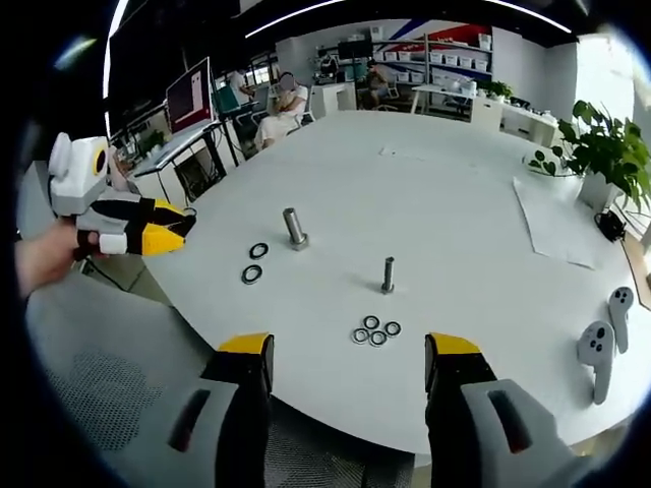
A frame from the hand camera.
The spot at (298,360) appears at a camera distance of 211 mm.
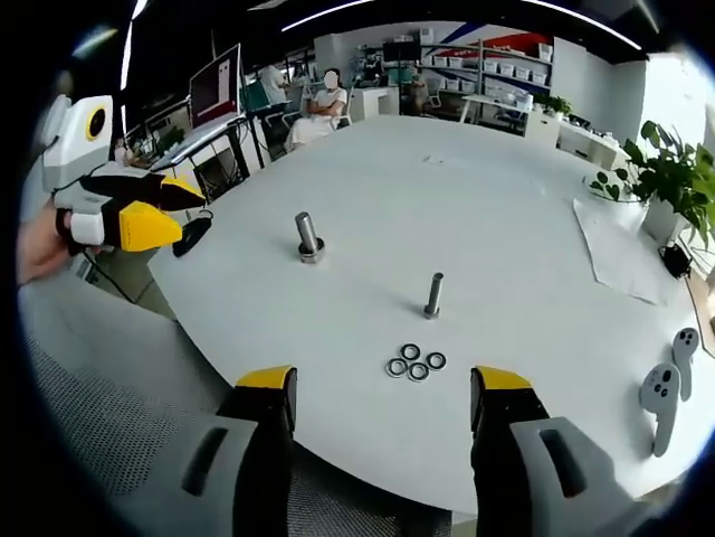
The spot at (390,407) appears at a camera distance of 177 mm.
